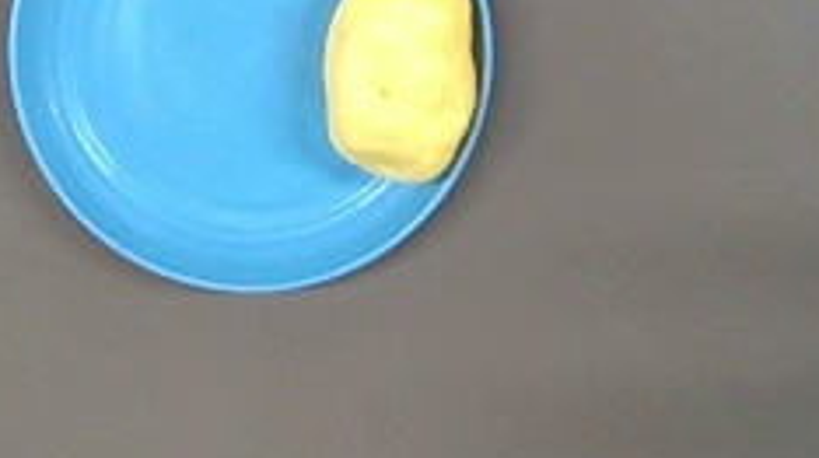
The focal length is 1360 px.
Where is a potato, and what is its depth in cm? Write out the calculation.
Location: (407, 68)
Edges: (323, 71), (477, 71)
Span in pixels = 477 − 323 = 154 px
Actual span ≈ 6.1 cm
Distance from the camera = focal length × actual span ÷ span in pixels = 1360 × 6.1 ÷ 154 = 53.9 cm
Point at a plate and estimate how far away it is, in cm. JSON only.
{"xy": [183, 47], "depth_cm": 57.9}
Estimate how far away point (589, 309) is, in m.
0.598
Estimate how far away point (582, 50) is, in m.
0.581
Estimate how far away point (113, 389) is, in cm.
60.6
